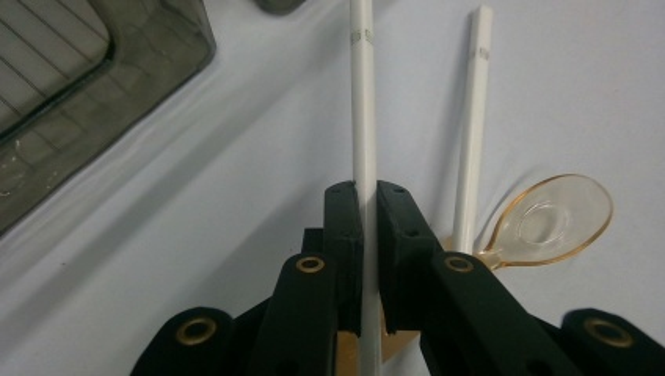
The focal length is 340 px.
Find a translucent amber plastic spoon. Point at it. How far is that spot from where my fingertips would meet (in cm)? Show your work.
Where the fingertips would meet: pixel (361, 210), depth ~ 11.4 cm
Translucent amber plastic spoon: pixel (555, 218), depth ~ 13.8 cm
Forward = object depth - fingertip depth = 13.8 - 11.4 = 2.4 cm
Right of the fingertips ~ 8.2 cm
Down from the fingertips ~ 0.5 cm
Total distance = sqrt(forward**2 + right**2 + down**2) = sqrt(2.4**2 + 8.2**2 + 0.5**2) = 8.6 cm
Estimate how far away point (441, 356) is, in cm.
6.6
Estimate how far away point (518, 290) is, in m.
0.13
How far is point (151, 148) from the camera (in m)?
0.13
